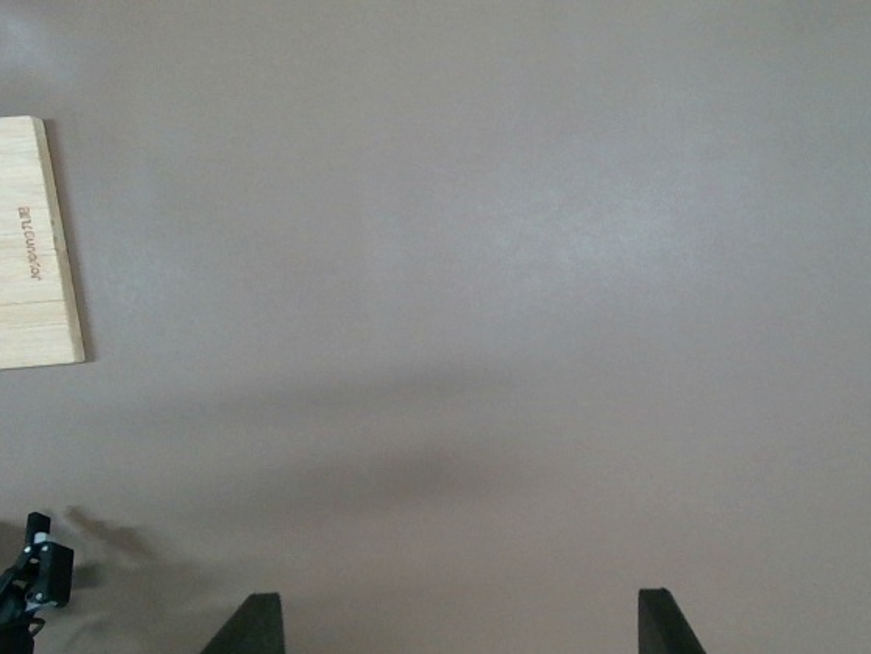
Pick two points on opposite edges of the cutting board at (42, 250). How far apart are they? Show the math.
Physical size ≈ 23.2 cm
Edges: (42, 124), (42, 364)
Apparent size = 364 - 124 = 240 px
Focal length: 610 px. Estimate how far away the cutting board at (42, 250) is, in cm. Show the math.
Depth = focal length · physical size / apparent size = 610 · 23.2 / 240 = 59.0 cm
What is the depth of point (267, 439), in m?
0.63
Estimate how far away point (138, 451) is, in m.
0.63
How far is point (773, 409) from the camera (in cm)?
62.7
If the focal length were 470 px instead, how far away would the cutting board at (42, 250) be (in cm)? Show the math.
Depth = focal length · physical size / apparent size = 470 · 23.2 / 240 = 45.4 cm
